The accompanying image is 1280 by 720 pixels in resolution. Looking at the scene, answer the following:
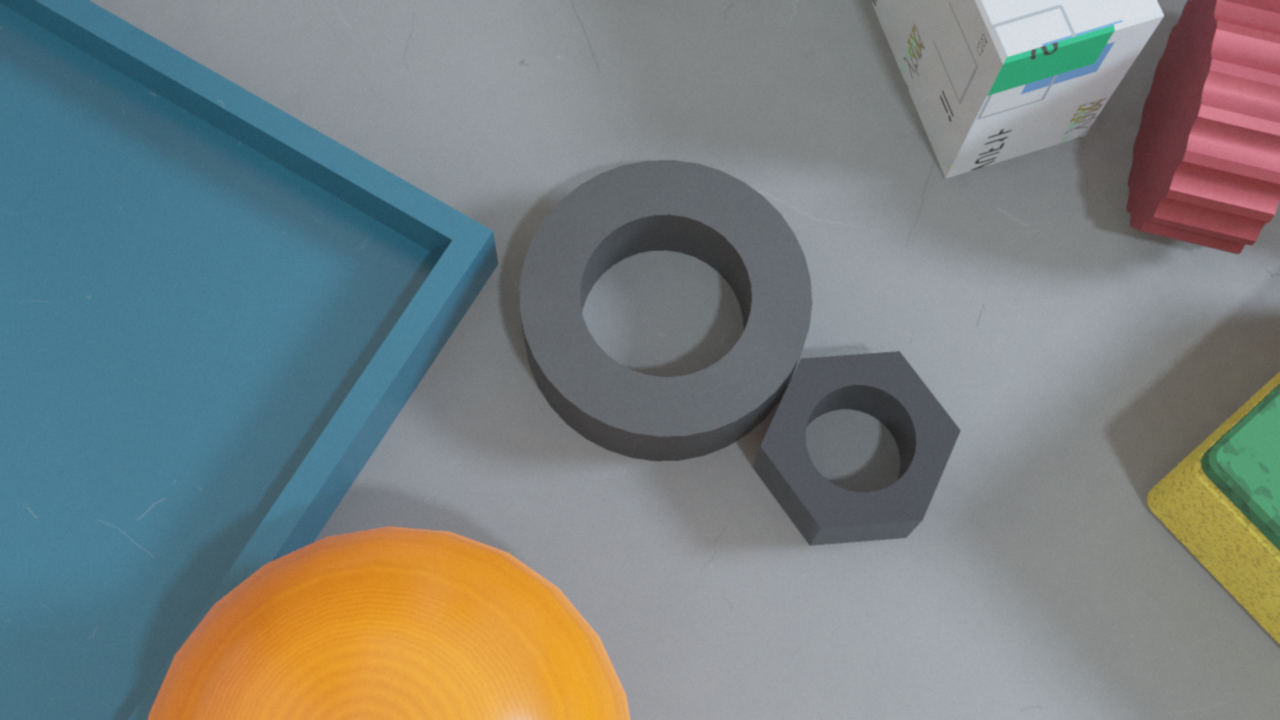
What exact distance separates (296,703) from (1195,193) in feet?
0.594

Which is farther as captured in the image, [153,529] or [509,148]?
[509,148]

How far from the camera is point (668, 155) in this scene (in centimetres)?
33.9

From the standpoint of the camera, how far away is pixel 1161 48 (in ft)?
1.144

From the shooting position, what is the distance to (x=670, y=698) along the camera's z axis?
0.307 meters

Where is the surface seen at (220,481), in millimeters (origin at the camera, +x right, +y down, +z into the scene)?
(-79, 23, 314)

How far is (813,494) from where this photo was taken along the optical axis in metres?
0.301

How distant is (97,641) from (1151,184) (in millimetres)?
214

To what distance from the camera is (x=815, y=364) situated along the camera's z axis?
30.9 cm

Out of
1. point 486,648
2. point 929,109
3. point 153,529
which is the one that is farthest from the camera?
point 929,109

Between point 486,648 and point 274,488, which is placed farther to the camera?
point 274,488

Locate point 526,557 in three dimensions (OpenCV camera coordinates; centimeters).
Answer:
(-2.1, 3.7, 31.4)

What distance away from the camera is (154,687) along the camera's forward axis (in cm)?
28.7

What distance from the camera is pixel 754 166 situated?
13.33 inches

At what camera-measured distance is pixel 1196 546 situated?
0.312 m

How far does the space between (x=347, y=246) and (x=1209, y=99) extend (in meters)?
0.163

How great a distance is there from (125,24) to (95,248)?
0.044m
